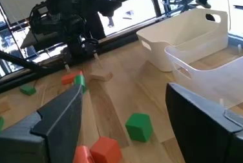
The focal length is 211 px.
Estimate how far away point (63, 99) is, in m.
0.085
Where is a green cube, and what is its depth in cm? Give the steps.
Position in the image: (139, 125)
Endpoints: (138, 113), (138, 141)
Span in the image = 141 - 113 = 28 px
Actual span ≈ 4.3 cm
Distance from the camera = focal length · actual span / span in the image = 211 · 4.3 / 28 = 32.4 cm
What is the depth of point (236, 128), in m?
0.062
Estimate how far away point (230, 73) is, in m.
0.300
